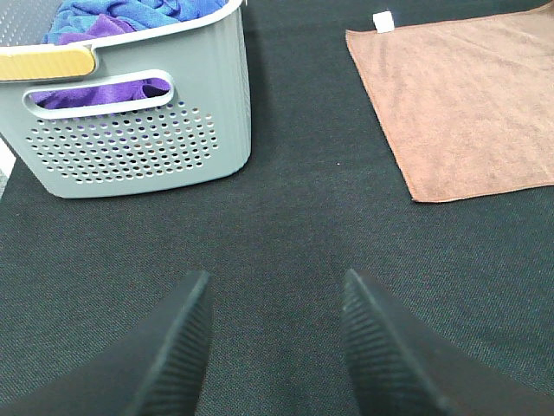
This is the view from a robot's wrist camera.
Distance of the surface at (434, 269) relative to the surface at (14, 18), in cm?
About 51.0 centimetres.
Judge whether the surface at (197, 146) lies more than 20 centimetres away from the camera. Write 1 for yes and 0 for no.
1
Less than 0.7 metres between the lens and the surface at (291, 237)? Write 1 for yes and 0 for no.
1
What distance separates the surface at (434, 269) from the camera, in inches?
About 15.5 inches.
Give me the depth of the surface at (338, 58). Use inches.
About 24.3 inches.
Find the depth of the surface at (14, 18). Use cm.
About 47.2 centimetres.
